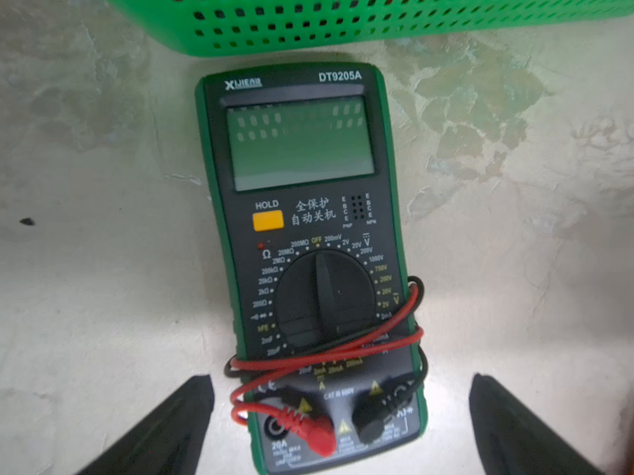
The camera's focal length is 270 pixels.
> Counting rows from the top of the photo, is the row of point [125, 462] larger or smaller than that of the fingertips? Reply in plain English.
The row number is larger for point [125, 462].
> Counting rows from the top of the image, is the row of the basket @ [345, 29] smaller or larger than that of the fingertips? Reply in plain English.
The row number is smaller for the basket @ [345, 29].
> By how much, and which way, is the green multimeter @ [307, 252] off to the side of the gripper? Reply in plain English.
To be in line with the green multimeter @ [307, 252], the fingertips should slide 1.6 centimeters to the left.
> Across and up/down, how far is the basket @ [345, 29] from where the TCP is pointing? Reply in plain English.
To face the basket @ [345, 29] head-on, the hand should translate 0.0 centimeters to the right and 11.2 centimeters up.
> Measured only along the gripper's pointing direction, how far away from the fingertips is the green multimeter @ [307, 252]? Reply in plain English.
The green multimeter @ [307, 252] lies ahead of the gripper tips, along the gripper axis, by 3.7 centimeters.
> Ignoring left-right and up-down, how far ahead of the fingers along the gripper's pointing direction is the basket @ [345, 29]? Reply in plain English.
Moving straight along its axis, the tool tip reaches the level of the basket @ [345, 29] after 9.7 centimeters.
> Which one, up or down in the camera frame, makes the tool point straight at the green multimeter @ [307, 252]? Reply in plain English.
As shown by the wrist cam, the gripper reaches the green multimeter @ [307, 252] in aim by moving up.
